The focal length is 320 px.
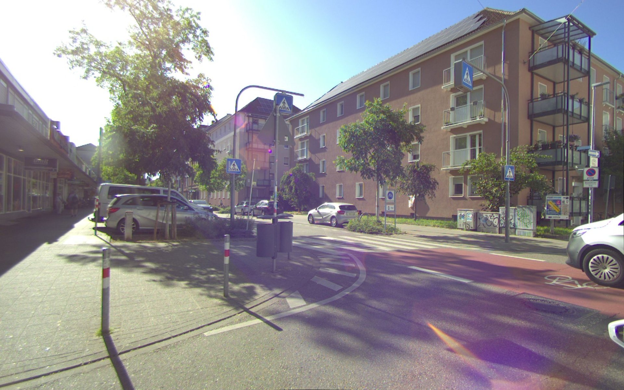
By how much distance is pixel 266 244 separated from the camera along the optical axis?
239 inches

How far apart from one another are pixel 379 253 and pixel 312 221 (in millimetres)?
13302

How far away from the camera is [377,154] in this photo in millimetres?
17325

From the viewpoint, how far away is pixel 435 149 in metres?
23.6

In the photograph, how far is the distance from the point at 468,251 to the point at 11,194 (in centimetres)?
2210

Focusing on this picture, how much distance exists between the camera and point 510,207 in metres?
15.6

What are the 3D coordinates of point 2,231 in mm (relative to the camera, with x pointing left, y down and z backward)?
(10117, 1076, -10389)

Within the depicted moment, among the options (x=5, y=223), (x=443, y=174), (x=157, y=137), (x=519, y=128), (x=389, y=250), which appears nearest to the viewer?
(x=389, y=250)

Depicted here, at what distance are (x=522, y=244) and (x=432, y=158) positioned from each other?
1280cm

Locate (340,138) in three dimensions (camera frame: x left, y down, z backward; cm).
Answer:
(-135, -295, -1672)

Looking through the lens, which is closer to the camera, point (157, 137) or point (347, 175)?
point (157, 137)

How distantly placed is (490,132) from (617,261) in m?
16.3

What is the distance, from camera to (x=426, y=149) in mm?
24268

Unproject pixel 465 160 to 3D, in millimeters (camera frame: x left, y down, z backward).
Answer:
(-8503, -1989, -17978)

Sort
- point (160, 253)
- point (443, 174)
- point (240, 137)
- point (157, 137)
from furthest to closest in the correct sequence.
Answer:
1. point (240, 137)
2. point (443, 174)
3. point (157, 137)
4. point (160, 253)

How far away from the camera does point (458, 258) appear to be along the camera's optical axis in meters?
8.28

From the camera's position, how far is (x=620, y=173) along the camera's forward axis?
21.5 m

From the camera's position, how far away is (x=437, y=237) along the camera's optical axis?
45.0ft

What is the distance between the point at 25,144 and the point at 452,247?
1879 cm

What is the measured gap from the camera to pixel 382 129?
1581cm

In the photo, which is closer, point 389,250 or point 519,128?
point 389,250

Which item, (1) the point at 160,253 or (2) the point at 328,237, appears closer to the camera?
(1) the point at 160,253

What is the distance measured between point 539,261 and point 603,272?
2.16 m
